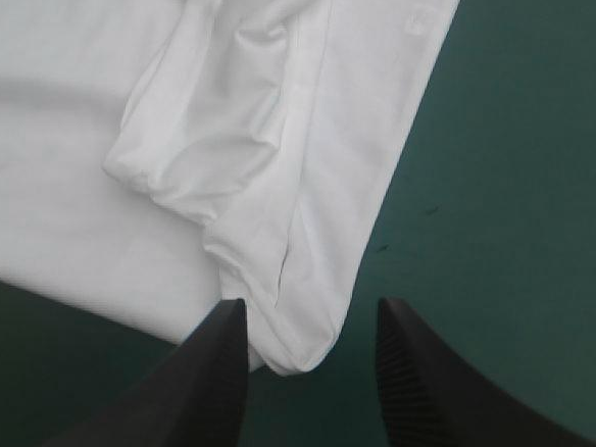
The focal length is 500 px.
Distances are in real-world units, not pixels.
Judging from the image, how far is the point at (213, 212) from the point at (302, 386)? Roughly 98 mm.
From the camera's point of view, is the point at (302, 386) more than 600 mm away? No.
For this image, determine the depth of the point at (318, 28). Roughly 286 mm.
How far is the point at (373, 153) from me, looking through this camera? Roughly 274 mm.
